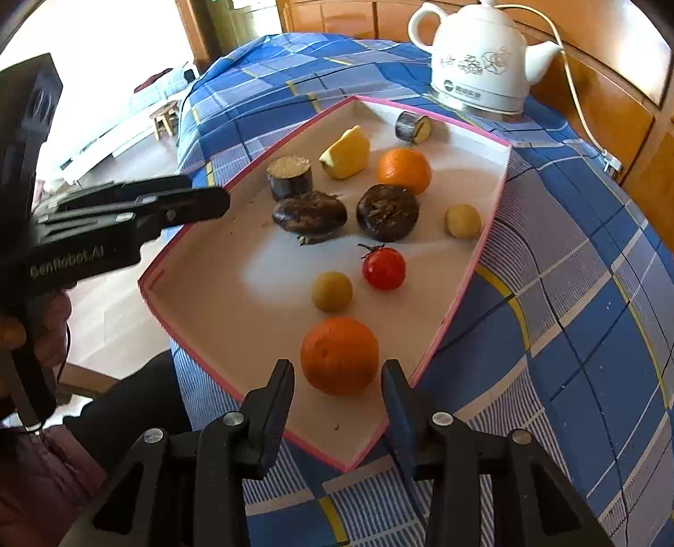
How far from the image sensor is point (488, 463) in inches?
2.28

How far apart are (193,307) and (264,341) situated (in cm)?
6.4

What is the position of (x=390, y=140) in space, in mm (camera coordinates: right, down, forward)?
(54, -139, 258)

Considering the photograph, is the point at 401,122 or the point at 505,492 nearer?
the point at 505,492

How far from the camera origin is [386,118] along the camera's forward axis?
0.896 feet

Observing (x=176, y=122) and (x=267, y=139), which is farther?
(x=176, y=122)

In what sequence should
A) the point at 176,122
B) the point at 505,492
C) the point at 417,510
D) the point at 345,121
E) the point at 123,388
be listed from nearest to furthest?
the point at 505,492 < the point at 417,510 < the point at 123,388 < the point at 345,121 < the point at 176,122

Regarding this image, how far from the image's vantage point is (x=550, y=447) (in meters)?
0.108

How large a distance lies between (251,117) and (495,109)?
0.319 metres

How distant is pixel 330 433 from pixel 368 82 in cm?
46.0

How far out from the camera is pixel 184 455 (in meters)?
0.059

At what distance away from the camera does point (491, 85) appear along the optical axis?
0.249 m

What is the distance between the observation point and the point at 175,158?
135.5 cm

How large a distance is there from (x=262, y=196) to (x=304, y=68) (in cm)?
43.0

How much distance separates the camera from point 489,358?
0.427ft

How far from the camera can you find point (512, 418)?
0.401 feet

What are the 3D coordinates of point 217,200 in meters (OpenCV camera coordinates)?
(-0.064, -0.040, 0.134)

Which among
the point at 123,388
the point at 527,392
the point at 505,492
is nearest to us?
the point at 505,492

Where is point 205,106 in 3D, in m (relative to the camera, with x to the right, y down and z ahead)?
(-0.250, -0.325, 0.412)

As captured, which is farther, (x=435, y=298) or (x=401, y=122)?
(x=401, y=122)

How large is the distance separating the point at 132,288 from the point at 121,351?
27.8 centimetres

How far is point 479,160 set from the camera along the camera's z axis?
233 millimetres

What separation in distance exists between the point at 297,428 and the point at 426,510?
8.2 centimetres
